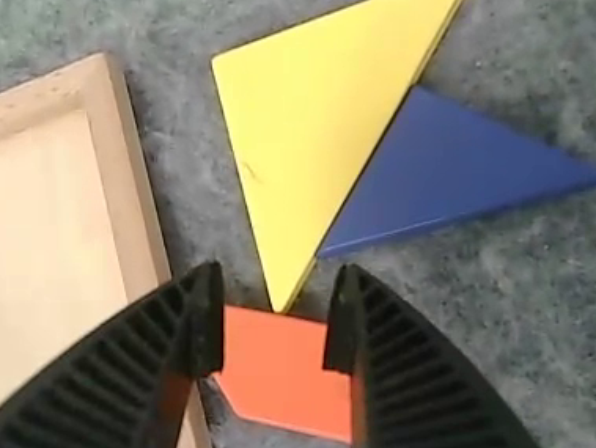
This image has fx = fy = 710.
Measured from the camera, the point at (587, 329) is 166 mm away.
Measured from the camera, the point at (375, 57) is 174 mm away.
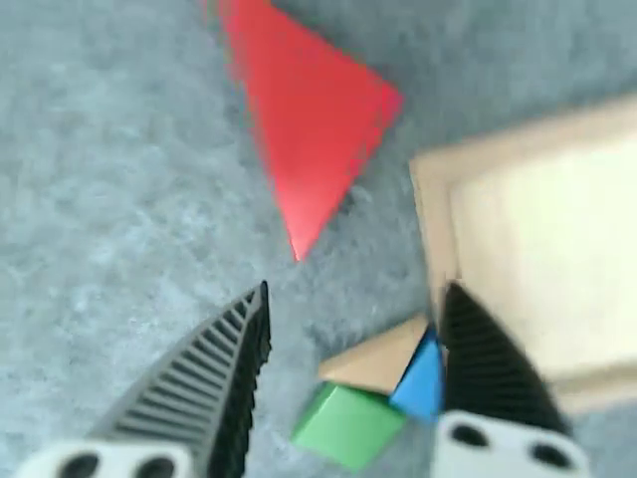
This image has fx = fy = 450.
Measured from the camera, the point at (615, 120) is 152 mm away.
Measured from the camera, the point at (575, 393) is 192 mm away.
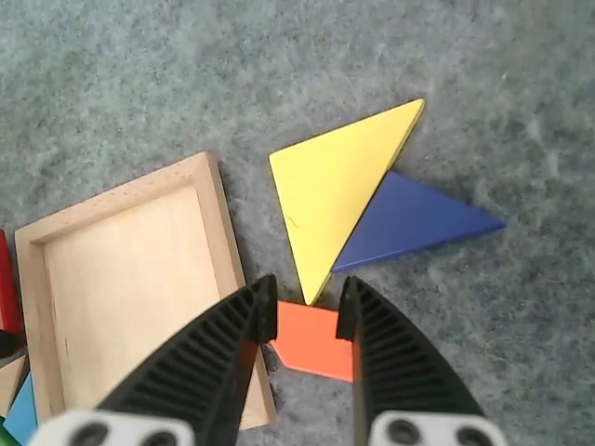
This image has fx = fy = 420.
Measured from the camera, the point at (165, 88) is 223 mm away.
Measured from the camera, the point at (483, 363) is 157 mm away.
